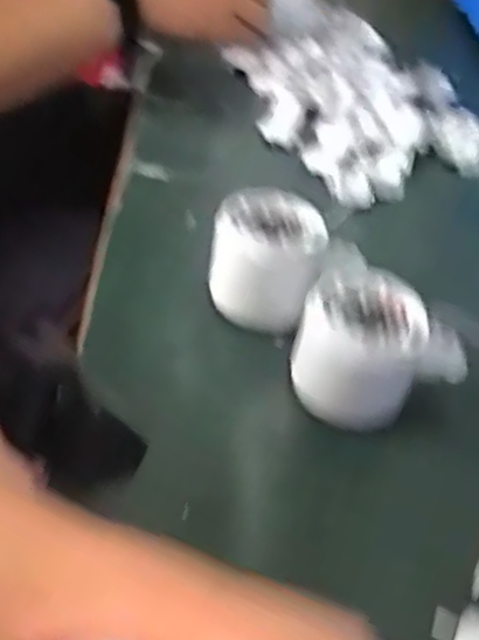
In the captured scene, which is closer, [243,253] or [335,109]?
[243,253]

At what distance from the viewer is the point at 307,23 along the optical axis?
30.83 inches

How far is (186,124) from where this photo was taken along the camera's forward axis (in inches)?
24.55

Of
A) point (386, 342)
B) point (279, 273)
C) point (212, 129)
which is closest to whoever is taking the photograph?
point (386, 342)

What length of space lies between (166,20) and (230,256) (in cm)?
33.5

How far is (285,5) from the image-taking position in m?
0.81

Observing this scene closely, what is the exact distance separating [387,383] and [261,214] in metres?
0.12

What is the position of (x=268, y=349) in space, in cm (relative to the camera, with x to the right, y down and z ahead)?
(1.5, 1.6, 45.1)

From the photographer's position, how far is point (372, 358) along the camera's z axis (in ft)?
1.25

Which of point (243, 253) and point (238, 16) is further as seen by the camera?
point (238, 16)

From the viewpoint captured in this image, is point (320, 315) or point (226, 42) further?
point (226, 42)

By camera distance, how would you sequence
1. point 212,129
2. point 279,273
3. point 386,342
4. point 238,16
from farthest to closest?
point 238,16 > point 212,129 > point 279,273 > point 386,342

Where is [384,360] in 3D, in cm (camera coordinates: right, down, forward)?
(6.6, 1.9, 38.2)

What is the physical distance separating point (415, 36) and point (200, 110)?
0.29 meters

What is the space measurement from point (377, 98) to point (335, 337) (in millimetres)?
331

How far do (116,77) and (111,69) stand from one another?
0.01 m

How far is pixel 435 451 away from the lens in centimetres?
41.6

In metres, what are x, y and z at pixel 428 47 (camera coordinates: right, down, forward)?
(0.179, -0.257, 0.804)

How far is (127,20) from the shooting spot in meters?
0.63

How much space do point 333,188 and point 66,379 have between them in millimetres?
317

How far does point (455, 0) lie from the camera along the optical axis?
2.628ft

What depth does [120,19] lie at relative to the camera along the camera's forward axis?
626 millimetres

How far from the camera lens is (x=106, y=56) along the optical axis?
642 mm
